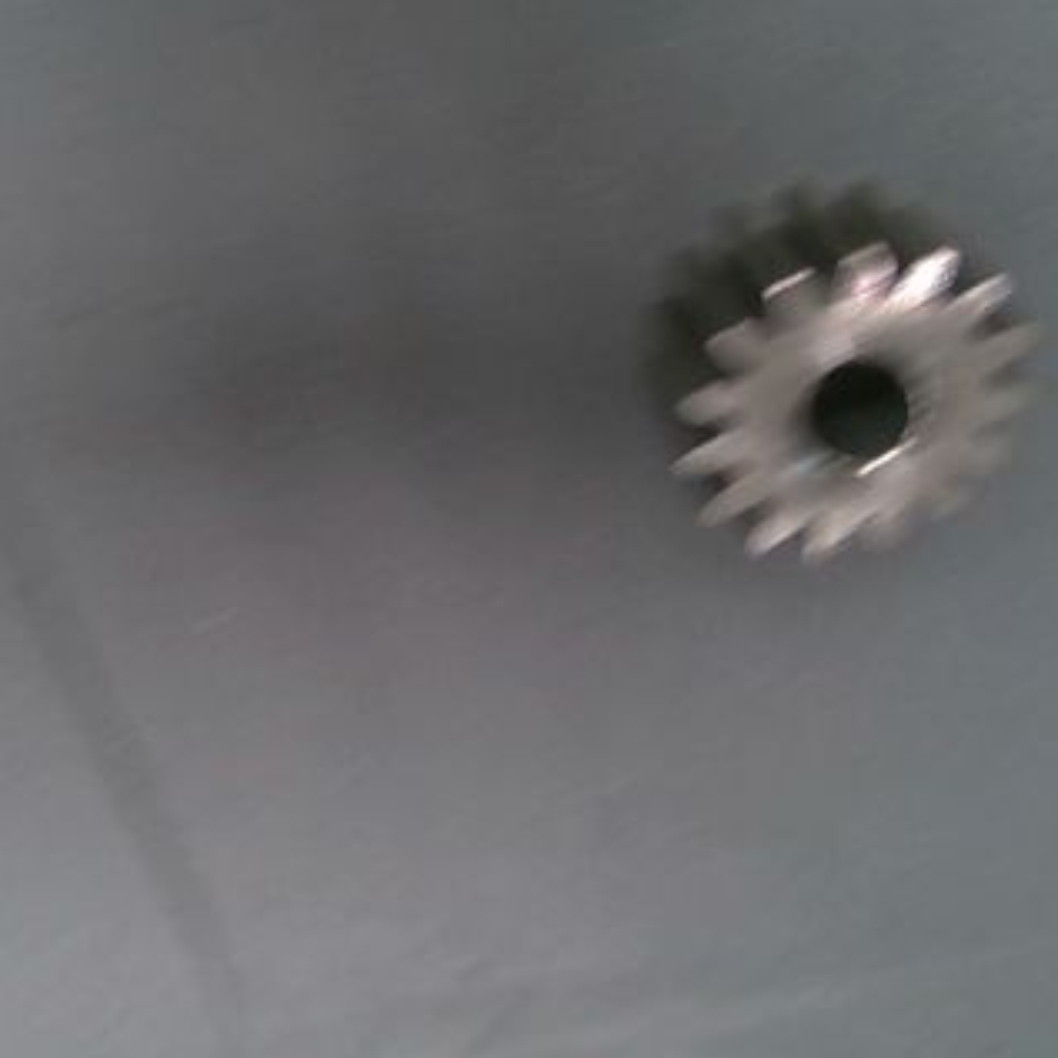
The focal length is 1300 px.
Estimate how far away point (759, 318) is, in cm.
17.3
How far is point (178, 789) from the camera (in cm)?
21.2
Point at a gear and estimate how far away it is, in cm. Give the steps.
Position in the image: (856, 398)
Edge pixels: (700, 378), (1014, 371)
Size in the image = √((1014 − 700)² + (378 − 371)²) = 314 px
Actual size ≈ 4.4 cm
Distance = focal length × actual size ÷ size in the image = 1300 × 4.4 ÷ 314 = 18.2 cm
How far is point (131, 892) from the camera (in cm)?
22.4
